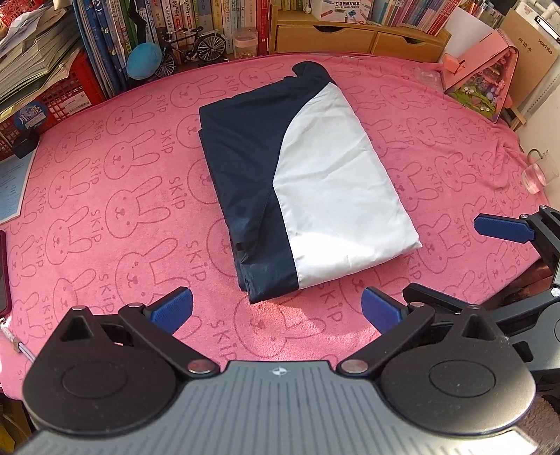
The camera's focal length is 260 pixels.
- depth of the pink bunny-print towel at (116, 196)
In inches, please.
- 13.1 inches.
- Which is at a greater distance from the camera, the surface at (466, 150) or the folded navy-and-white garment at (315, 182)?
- The surface at (466, 150).
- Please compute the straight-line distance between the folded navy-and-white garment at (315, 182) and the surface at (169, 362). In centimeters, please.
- 27.2 centimeters.
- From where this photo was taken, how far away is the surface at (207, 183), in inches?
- 13.8 inches.
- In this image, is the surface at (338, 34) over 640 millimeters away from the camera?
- Nope.
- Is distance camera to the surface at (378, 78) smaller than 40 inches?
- Yep.
